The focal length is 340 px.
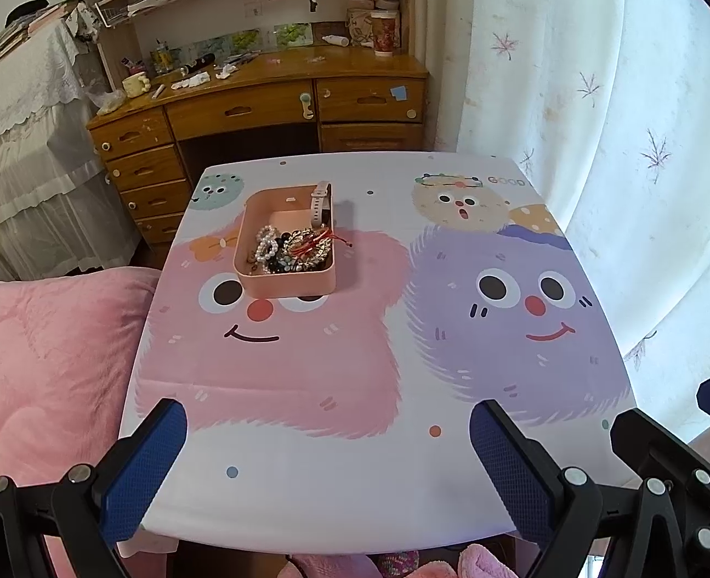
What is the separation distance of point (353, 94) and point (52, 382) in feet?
3.549

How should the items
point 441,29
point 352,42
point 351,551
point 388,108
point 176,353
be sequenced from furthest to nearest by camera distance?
point 352,42
point 388,108
point 441,29
point 176,353
point 351,551

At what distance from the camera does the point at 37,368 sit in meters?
0.464

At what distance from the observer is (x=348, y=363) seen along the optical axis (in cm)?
37.0

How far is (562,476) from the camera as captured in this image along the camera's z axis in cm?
6.5

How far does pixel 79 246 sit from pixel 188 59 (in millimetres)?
985

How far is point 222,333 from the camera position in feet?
1.287

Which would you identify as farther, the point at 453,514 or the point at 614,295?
the point at 614,295

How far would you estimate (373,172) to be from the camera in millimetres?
602

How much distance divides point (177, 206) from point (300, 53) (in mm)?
771

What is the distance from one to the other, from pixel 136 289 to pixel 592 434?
85.5 centimetres

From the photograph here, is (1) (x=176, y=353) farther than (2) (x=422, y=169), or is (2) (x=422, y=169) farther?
(2) (x=422, y=169)

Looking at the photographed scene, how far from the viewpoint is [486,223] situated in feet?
1.699

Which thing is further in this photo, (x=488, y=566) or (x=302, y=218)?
(x=302, y=218)

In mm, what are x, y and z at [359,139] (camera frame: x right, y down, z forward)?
(24, -492, 1036)

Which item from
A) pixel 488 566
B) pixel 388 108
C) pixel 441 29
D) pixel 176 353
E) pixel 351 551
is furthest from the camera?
pixel 388 108

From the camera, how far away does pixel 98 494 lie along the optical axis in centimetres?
5.0

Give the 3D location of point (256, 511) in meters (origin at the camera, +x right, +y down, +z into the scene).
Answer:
(-0.092, 0.216, 0.266)

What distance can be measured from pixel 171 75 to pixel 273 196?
107.6 centimetres

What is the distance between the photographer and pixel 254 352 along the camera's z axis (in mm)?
377

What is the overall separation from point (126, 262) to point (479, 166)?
1.437 metres

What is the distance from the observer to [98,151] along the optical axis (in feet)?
2.980

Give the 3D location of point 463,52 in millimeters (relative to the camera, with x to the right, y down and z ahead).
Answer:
(265, -550, 616)
